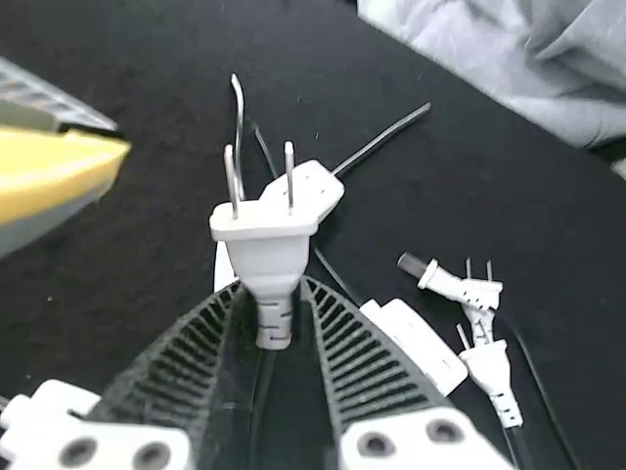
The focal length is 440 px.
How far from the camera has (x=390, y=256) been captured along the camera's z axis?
0.261 m

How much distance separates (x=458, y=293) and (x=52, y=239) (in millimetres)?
209

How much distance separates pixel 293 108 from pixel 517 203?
0.173 metres

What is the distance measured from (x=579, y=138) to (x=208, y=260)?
0.443m

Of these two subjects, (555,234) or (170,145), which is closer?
(170,145)

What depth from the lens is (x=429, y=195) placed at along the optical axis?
0.300 m

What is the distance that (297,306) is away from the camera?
12.4cm

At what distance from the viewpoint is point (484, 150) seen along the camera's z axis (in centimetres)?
34.5

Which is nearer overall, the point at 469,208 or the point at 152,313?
the point at 152,313

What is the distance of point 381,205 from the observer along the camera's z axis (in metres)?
0.283

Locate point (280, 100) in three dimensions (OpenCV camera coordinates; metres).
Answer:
(-0.020, -0.091, 0.314)

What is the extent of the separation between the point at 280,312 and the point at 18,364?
128 millimetres

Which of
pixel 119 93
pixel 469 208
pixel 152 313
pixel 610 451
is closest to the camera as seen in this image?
pixel 152 313

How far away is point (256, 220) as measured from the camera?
0.337 feet

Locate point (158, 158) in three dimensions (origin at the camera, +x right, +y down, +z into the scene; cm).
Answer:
(-8.6, -4.1, 25.5)

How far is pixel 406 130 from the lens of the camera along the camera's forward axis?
0.333 metres

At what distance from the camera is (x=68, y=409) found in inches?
6.37

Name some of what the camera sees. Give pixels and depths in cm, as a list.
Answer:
- white two-prong plug [264, 229]: 10.2 cm
